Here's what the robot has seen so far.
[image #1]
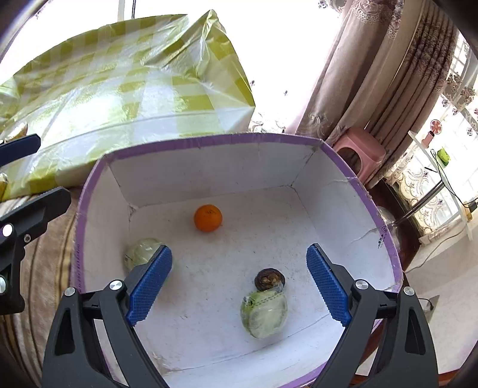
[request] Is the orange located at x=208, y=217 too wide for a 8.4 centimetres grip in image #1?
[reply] no
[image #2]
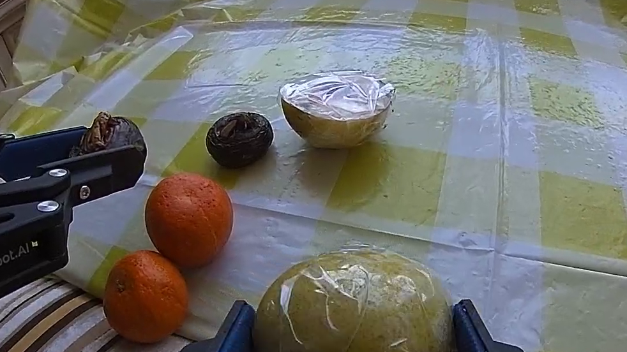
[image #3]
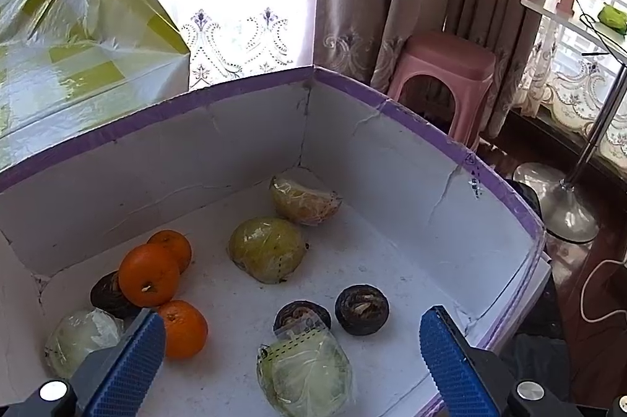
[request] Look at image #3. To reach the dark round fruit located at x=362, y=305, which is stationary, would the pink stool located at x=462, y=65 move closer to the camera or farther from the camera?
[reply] closer
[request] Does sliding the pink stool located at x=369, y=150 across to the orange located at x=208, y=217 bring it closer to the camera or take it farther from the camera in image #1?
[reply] closer
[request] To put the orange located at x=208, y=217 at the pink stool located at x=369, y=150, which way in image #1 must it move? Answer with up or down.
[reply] up
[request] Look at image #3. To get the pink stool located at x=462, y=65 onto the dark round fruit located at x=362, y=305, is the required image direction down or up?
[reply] down
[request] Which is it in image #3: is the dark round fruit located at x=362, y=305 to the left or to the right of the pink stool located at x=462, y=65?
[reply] left
